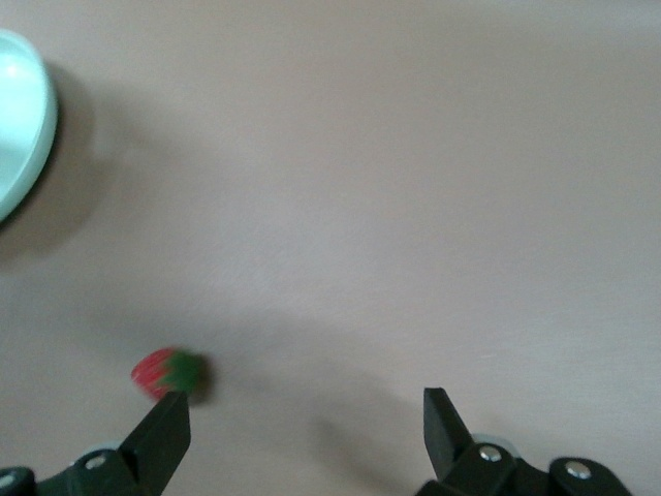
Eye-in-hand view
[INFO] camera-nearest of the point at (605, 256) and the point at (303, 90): The point at (605, 256).
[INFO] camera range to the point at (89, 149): 30.5 cm.
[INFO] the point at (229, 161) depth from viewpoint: 27.5 cm.
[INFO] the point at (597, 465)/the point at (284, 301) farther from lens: The point at (284, 301).
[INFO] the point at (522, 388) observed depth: 20.0 cm.
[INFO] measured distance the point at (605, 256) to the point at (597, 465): 14.7 cm.
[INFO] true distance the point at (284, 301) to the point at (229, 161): 10.6 cm.
